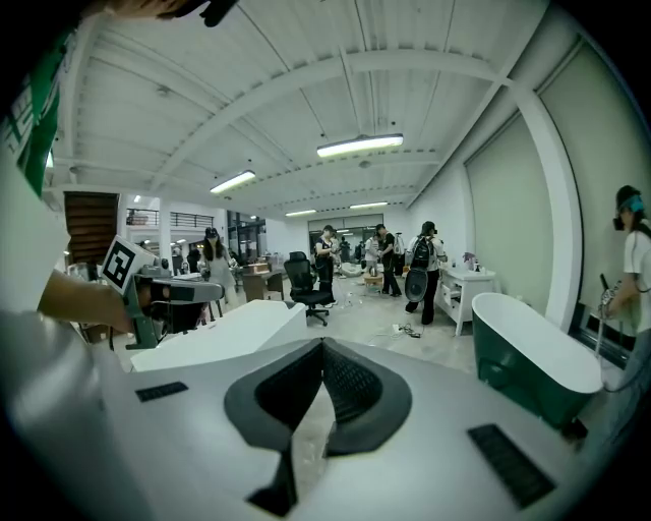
Looking through the camera, the white tub at (x=219, y=337) is about 0.99 meters away.
In the real scene, the white tub at (x=219, y=337) and pixel (x=297, y=231) are separated by 4.34 meters, point to point.
Relative to the camera, pixel (x=356, y=335) sits at a depth of 1.93 meters.
Pixel (x=434, y=258) is at a depth of 1.83 meters.
Pixel (x=297, y=231) has a depth from the camera of 5.01 meters.
